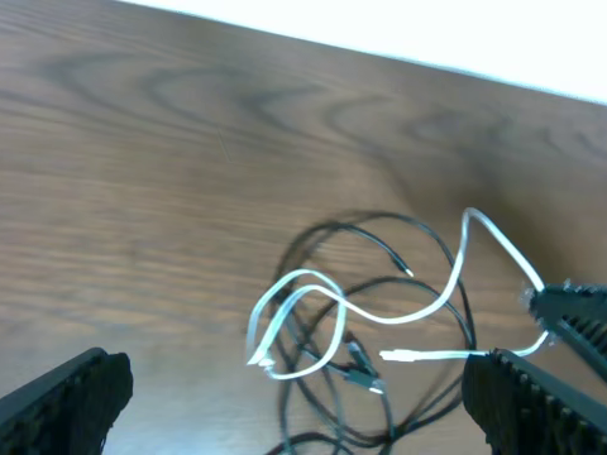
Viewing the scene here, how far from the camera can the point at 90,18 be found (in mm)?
429

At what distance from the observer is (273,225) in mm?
435

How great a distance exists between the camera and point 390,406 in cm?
42.4

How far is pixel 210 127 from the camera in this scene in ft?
1.445

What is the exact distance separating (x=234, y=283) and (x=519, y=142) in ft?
1.456

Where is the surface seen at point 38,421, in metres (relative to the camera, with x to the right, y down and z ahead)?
(-0.042, 0.031, 0.065)

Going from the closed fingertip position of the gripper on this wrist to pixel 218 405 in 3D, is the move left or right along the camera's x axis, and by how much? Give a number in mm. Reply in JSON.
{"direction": "left", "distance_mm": 77}

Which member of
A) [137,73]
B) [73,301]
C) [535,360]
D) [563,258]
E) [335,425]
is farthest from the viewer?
[563,258]

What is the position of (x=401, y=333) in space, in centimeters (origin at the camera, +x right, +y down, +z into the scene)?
(10.7, 11.5, 44.9)

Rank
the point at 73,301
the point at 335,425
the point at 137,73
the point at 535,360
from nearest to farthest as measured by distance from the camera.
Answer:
the point at 73,301
the point at 335,425
the point at 137,73
the point at 535,360

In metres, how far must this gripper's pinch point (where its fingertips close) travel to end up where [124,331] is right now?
0.320

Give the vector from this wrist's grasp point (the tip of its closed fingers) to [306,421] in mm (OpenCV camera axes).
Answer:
(5, 154, 300)

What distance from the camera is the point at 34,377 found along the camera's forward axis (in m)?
0.338

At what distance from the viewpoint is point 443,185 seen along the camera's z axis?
0.517 meters

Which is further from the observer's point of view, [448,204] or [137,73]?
[448,204]

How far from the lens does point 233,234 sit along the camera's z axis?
0.419m

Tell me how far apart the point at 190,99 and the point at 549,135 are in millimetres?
506

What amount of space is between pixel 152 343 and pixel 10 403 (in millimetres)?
328

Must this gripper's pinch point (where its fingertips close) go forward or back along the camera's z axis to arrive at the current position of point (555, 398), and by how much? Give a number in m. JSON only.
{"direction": "back", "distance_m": 0.026}

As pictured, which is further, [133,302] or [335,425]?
[335,425]

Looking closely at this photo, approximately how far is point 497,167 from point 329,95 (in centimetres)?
24.9

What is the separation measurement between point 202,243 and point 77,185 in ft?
0.422

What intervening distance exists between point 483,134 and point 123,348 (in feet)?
1.665

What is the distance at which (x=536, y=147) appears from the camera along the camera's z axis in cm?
58.5

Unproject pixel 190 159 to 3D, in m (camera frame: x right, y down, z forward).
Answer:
(-0.117, -0.070, 0.425)

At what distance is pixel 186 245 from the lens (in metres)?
0.402

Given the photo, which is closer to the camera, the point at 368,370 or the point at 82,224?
the point at 82,224
